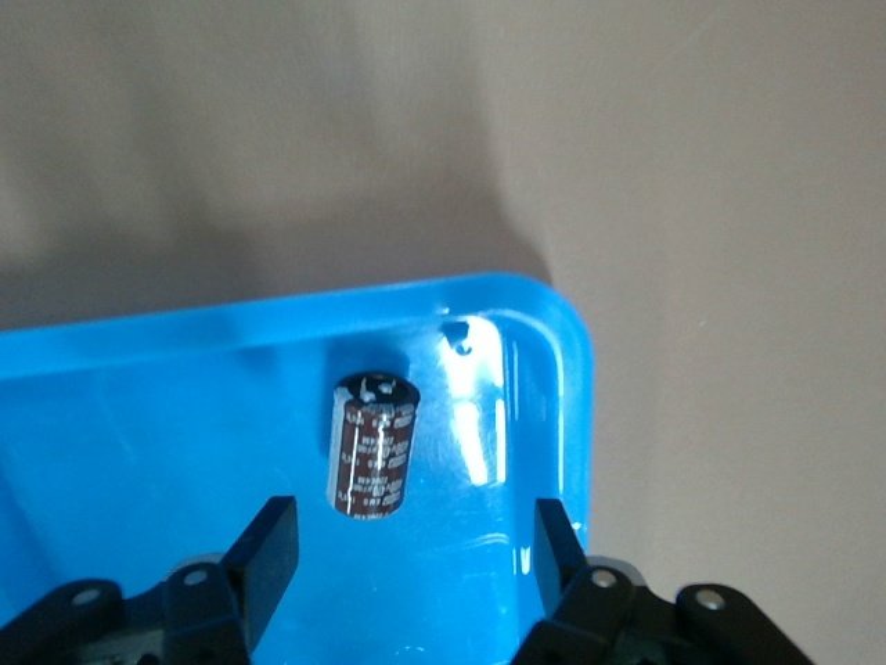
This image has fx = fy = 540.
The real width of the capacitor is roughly 2.8 cm.
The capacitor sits 18.4 cm from the camera.
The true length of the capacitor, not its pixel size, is 5.3 cm.
